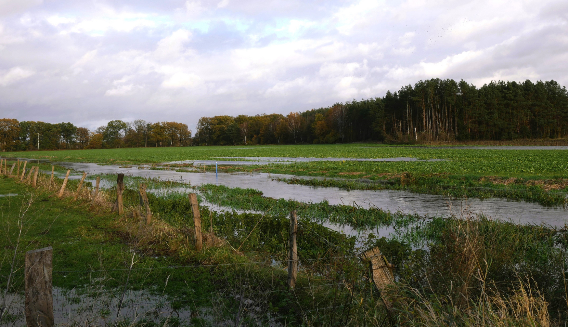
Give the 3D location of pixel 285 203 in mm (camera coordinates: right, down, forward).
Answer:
(56, 1688, 14726)

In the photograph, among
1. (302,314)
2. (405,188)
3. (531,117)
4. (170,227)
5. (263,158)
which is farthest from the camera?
(531,117)

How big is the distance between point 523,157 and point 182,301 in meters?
35.0

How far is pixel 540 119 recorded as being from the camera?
79670 mm

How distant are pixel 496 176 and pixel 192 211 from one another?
18.7 metres

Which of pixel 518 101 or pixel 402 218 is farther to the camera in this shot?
pixel 518 101

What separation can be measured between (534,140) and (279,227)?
8506 centimetres

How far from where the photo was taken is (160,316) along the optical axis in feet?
19.0

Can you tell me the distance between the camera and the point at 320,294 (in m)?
5.95

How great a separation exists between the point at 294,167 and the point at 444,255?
26.2 metres

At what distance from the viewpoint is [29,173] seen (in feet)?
68.7

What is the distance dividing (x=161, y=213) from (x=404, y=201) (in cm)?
1016

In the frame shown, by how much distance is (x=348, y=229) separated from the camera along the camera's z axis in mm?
11054

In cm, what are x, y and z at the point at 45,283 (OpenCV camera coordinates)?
(-264, 133, 378)

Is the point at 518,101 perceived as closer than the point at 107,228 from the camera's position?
No

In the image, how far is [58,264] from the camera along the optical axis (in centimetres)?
772

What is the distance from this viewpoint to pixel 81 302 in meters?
6.06

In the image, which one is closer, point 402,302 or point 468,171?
point 402,302

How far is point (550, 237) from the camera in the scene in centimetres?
867

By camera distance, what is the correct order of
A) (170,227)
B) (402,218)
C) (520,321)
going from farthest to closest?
(402,218) > (170,227) > (520,321)

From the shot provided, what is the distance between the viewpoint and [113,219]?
1224 centimetres

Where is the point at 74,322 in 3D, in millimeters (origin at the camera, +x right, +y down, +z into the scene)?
(-2932, 2229, 4791)

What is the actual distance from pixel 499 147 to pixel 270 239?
61667 mm
